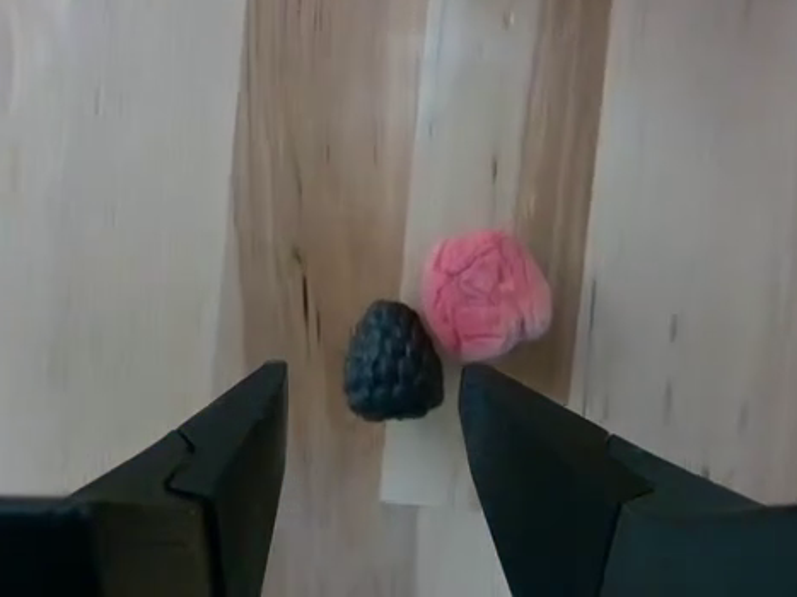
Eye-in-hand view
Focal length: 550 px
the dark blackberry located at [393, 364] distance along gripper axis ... 1.2 cm.
